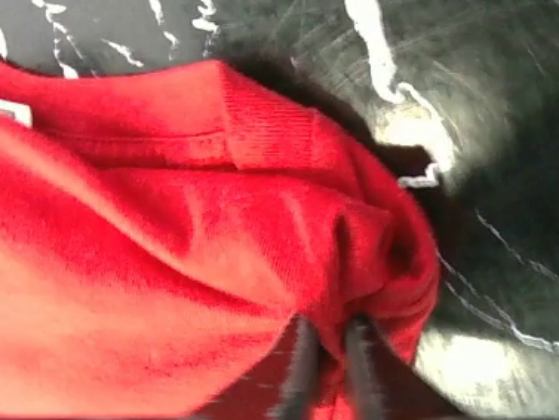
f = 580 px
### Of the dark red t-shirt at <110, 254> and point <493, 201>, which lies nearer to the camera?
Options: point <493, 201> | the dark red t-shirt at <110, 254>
point <493, 201>

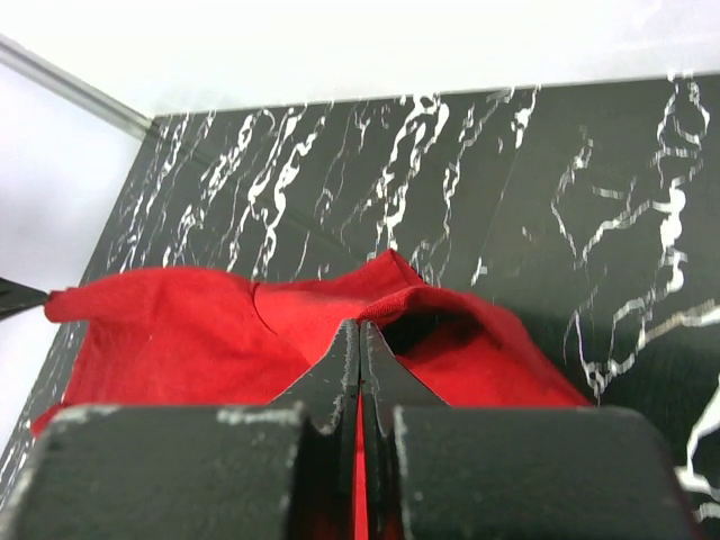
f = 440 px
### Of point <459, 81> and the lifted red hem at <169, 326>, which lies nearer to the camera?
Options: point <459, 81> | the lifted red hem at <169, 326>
point <459, 81>

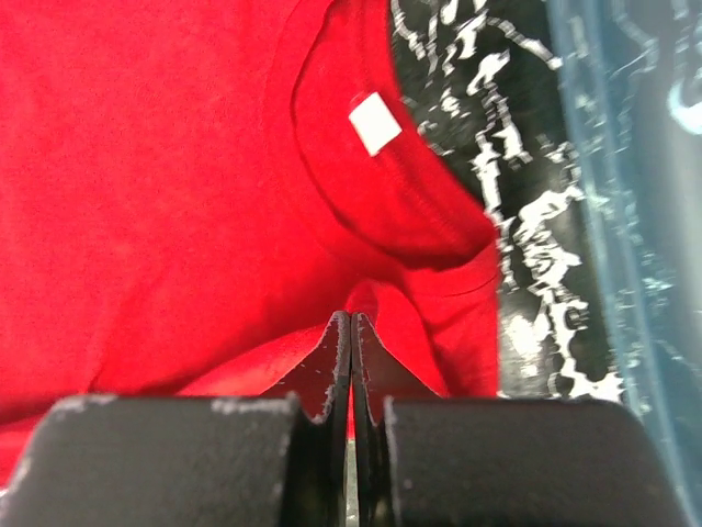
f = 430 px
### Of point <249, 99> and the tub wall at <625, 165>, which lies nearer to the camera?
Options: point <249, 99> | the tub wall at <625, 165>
the tub wall at <625, 165>

